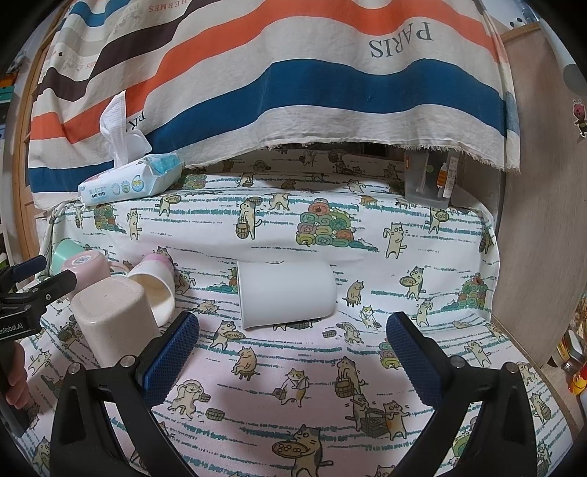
**What's the additional depth of the point at <168, 183> compared with the point at <321, 321>?
Options: 13.2 centimetres | 19.0 centimetres | 6.4 centimetres | 9.2 centimetres**
6.4 centimetres

**Who's closer to the camera, the point at <142, 344> or the point at <324, 214>?
Options: the point at <142, 344> | the point at <324, 214>**
the point at <142, 344>

**What distance is the point at <391, 396> from the camera at?
Options: 16.6 centimetres | 33.6 centimetres**
16.6 centimetres

